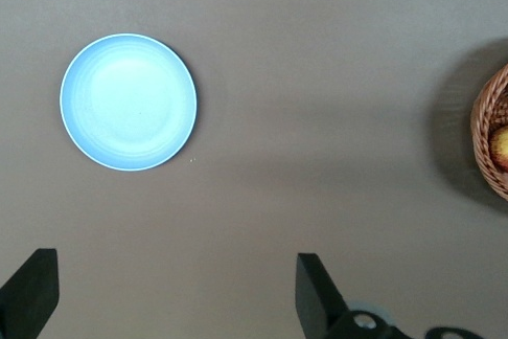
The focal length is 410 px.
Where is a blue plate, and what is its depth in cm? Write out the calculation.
Location: (129, 97)
Edges: (128, 34), (128, 170)
Size in the image = 170 - 34 = 136 px
True size ~ 19.8 cm
Depth = focal length * true size / size in the image = 410 * 19.8 / 136 = 59.7 cm
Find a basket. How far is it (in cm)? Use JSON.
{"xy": [495, 110], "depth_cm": 57.1}
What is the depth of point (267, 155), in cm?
61.1
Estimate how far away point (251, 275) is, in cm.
64.4
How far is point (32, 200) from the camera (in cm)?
64.3
